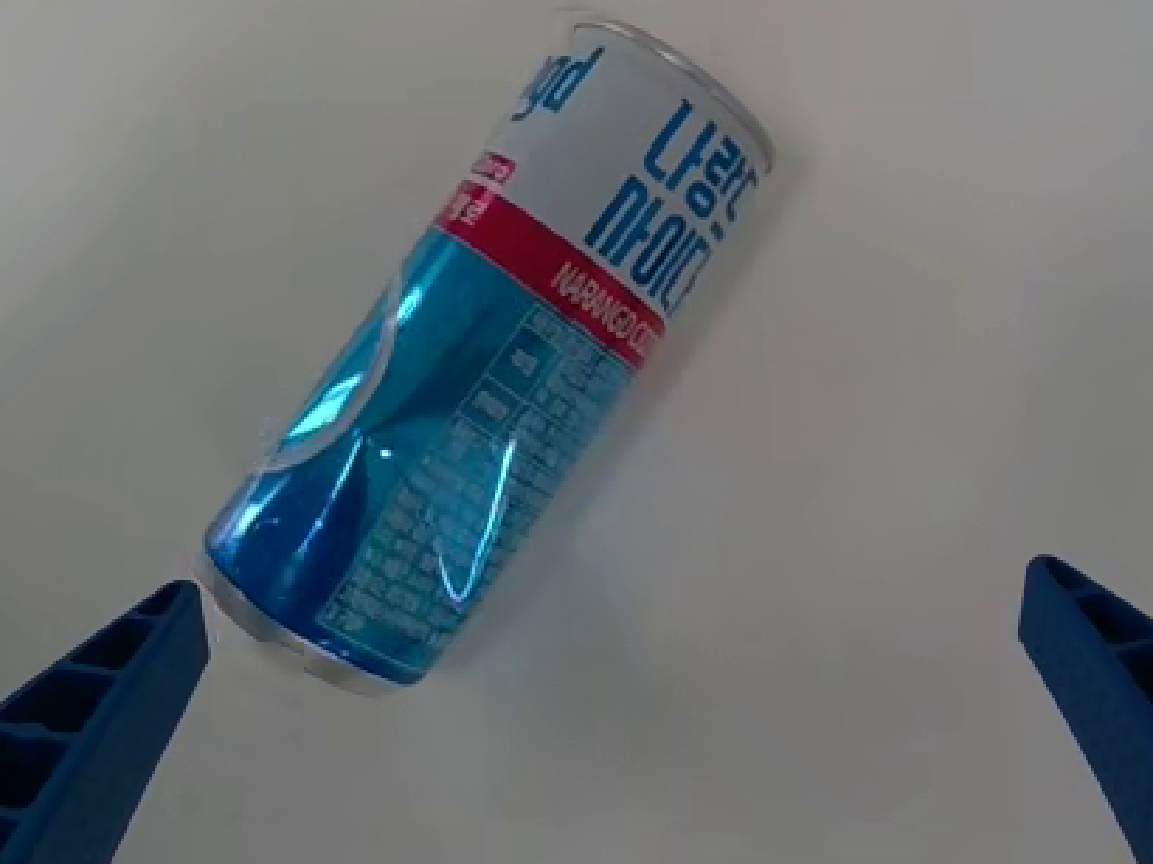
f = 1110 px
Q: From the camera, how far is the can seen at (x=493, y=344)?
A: ~8.0in
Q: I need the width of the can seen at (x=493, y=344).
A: ~1.9in
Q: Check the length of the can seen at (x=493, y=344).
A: ~5.1in
